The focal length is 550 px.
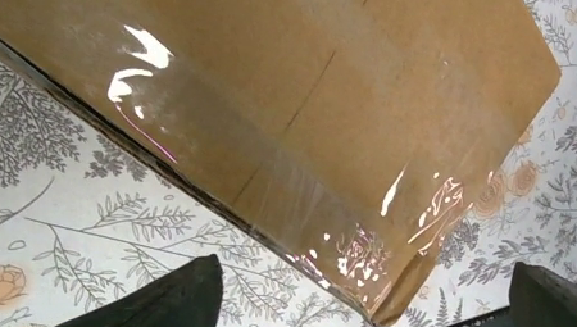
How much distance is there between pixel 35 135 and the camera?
268 millimetres

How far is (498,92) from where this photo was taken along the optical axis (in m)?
0.175

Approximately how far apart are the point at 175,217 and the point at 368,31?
0.616ft

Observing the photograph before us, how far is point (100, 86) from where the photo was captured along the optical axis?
4.83 inches

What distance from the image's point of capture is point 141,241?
30.0 cm

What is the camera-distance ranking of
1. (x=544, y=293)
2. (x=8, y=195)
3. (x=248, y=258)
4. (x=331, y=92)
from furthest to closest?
(x=248, y=258), (x=8, y=195), (x=331, y=92), (x=544, y=293)

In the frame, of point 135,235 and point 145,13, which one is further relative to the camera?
point 135,235

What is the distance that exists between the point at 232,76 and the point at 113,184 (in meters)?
0.172

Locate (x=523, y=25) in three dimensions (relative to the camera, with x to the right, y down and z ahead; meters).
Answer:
(0.077, -0.045, 0.174)

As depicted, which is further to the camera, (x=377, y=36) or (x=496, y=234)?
(x=496, y=234)

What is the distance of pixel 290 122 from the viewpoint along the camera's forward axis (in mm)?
143

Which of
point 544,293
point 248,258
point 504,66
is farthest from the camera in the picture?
point 248,258

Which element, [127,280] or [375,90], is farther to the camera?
[127,280]

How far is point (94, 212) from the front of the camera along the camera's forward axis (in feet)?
0.939

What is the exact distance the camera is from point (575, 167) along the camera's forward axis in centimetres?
45.7

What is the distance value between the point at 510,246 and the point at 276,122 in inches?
14.21

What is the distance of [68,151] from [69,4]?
0.171m

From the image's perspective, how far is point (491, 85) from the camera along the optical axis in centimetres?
17.3

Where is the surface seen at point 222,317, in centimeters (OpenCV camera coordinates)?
(-3.8, 9.1, 33.0)

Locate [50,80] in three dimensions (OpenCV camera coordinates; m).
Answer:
(-0.046, -0.016, 0.119)

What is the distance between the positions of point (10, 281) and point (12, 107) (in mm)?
81

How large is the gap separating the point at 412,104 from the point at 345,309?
9.48 inches

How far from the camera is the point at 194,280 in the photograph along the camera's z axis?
129 mm
